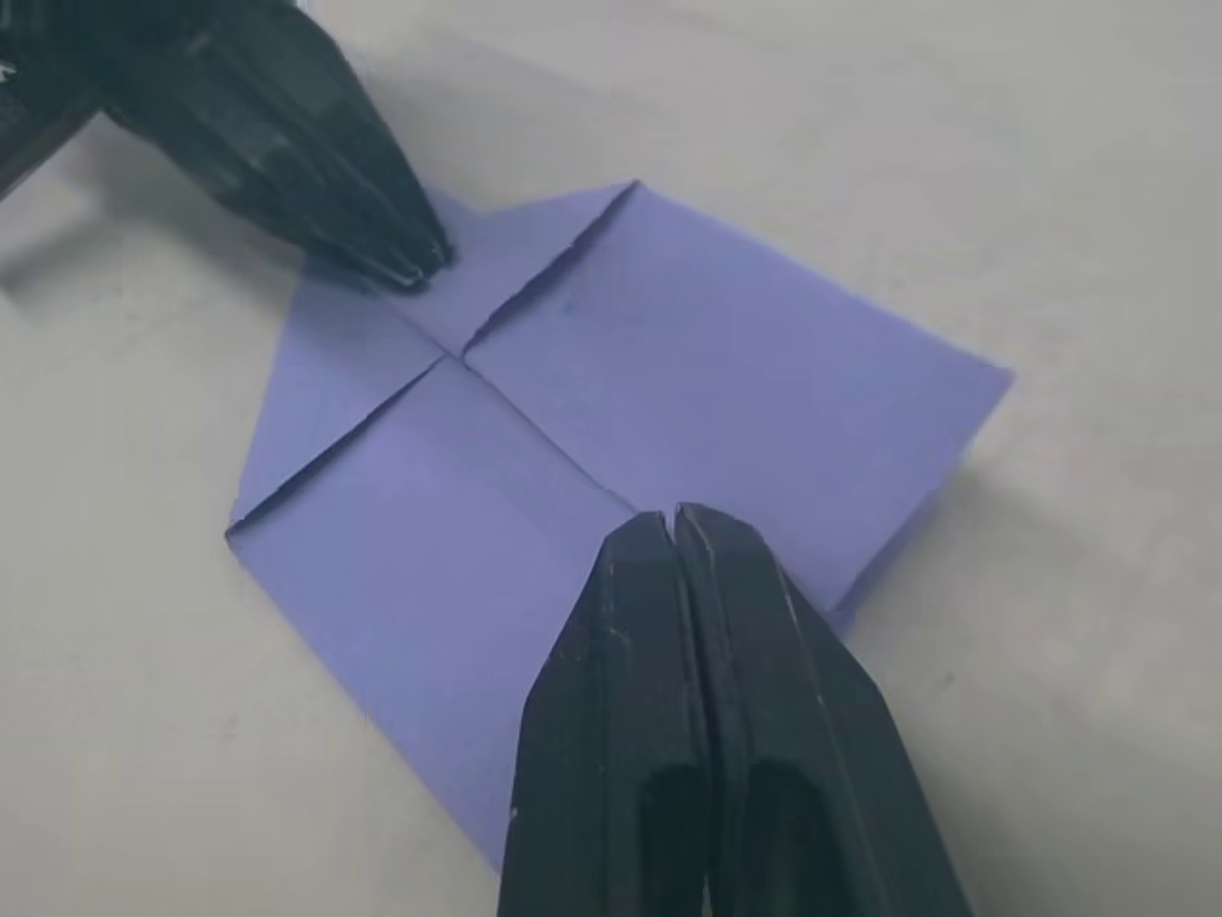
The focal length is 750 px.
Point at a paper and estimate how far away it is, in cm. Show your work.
Location: (617, 358)
Edges: (321, 656), (798, 267)
Size in the image = sqrt((798 - 321)^2 + (656 - 267)^2) = 616 px
True size: about 9.6 cm
Depth = focal length * true size / size in the image = 750 * 9.6 / 616 = 11.7 cm
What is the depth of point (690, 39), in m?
0.183
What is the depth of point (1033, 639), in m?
0.097
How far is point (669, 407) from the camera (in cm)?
11.5
